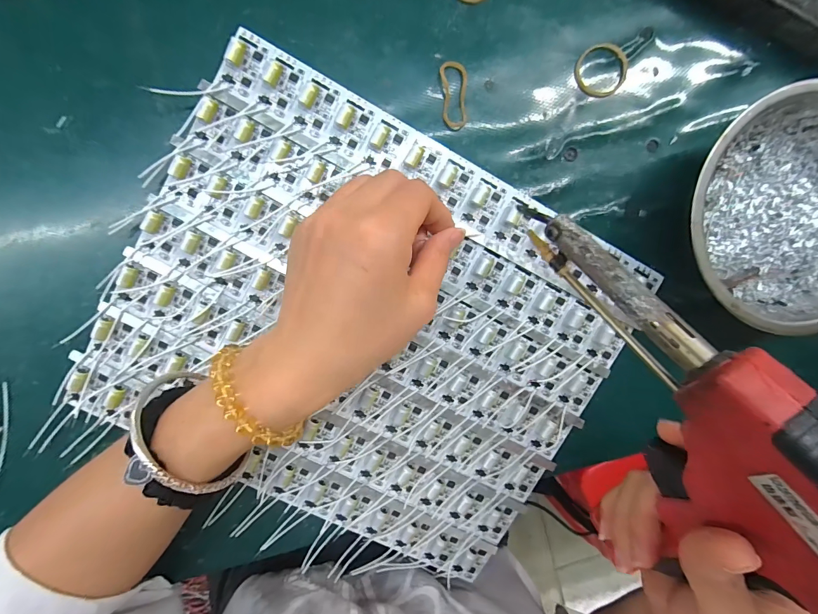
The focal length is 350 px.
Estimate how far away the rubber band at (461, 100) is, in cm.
20.7
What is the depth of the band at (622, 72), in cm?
21.1
